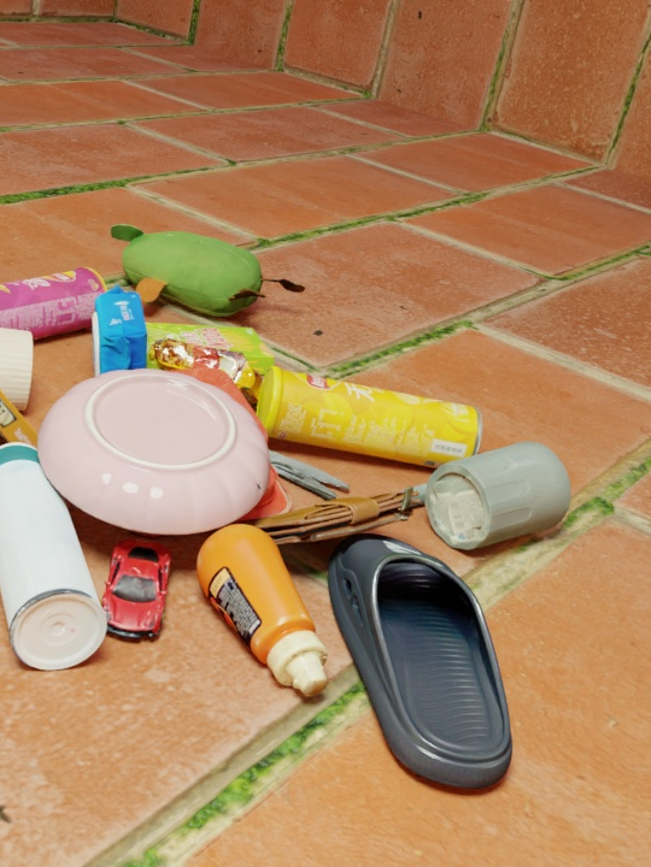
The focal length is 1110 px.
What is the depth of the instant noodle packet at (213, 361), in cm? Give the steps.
Edge pixels: (154, 342), (259, 384)
Physical size across the view ≈ 11.7 cm
Size in pixels = √((259 - 154)² + (384 - 342)²) = 113 px
Depth = focal length × physical size / size in pixels = 1110 × 11.7 / 113 = 114.9 cm
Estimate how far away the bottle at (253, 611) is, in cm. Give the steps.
Edge pixels: (224, 526), (305, 697)
Physical size across the view ≈ 13.9 cm
Size in pixels = √((305 - 224)² + (697 - 526)²) = 189 px
Depth = focal length × physical size / size in pixels = 1110 × 13.9 / 189 = 81.6 cm
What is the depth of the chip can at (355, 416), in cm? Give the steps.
Edge pixels: (258, 399), (480, 444)
Physical size across the view ≈ 22.4 cm
Size in pixels = √((480 - 258)² + (444 - 399)²) = 227 px
Depth = focal length × physical size / size in pixels = 1110 × 22.4 / 227 = 109.5 cm
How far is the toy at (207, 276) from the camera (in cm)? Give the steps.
Edge pixels: (121, 255), (304, 290)
Physical size across the view ≈ 23.5 cm
Size in pixels = √((304 - 121)² + (290 - 255)²) = 186 px
Depth = focal length × physical size / size in pixels = 1110 × 23.5 / 186 = 140.2 cm
